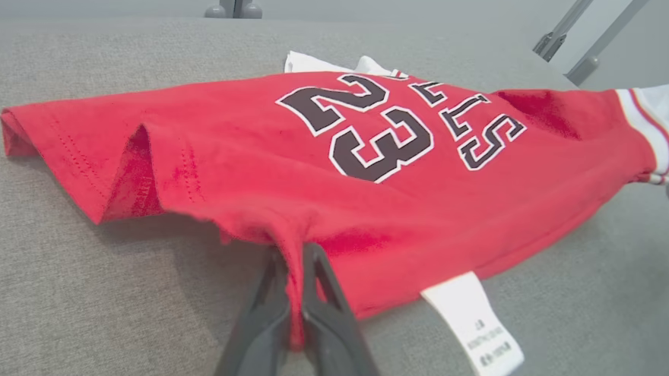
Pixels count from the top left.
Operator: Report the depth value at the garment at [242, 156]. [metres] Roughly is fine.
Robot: It's 0.17 m away.
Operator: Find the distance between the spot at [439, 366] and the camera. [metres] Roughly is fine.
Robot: It's about 0.22 m away.
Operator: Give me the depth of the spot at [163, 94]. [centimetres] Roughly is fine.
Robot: I'd estimate 24 cm.
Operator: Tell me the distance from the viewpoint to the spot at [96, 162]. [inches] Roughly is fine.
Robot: Roughly 8 in from the viewpoint.
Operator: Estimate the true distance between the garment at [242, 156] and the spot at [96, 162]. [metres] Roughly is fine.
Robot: Looks like 0.09 m.
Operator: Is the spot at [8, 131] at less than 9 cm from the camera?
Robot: No
